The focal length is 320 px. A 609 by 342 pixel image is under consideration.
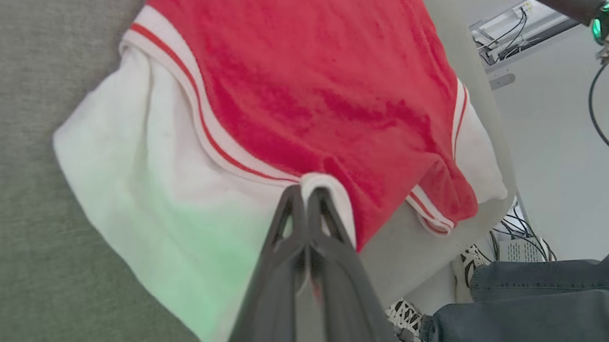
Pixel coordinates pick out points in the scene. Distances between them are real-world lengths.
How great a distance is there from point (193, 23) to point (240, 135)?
5.6 centimetres

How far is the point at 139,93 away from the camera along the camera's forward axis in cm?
12.6

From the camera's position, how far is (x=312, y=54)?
202mm

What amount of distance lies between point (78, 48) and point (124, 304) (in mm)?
100

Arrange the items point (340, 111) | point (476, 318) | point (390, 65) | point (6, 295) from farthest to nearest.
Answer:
point (476, 318) > point (390, 65) > point (340, 111) > point (6, 295)

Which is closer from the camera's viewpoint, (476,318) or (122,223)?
(122,223)

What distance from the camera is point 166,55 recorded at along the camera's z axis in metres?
0.134

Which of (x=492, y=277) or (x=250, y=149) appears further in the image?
(x=492, y=277)

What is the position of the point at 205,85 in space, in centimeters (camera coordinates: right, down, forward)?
(-4.6, -3.9, 14.6)

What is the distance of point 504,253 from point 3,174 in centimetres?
131.7

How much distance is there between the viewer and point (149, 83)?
0.426 feet

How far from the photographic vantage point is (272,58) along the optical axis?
6.90 inches

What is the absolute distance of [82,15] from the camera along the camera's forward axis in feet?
0.397

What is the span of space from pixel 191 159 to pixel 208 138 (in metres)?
0.012

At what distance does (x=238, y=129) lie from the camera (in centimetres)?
15.6

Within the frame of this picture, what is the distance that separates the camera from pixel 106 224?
4.65 inches

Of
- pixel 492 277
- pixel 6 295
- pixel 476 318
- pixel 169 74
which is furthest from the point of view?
pixel 492 277

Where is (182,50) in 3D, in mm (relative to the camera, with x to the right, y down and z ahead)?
(-54, -53, 139)

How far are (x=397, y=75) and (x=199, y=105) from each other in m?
0.190

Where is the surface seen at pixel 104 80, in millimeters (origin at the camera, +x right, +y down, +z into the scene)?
(-78, -35, 122)

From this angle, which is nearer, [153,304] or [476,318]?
[153,304]

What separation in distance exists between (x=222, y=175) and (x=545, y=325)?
630mm

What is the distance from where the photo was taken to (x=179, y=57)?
0.137m
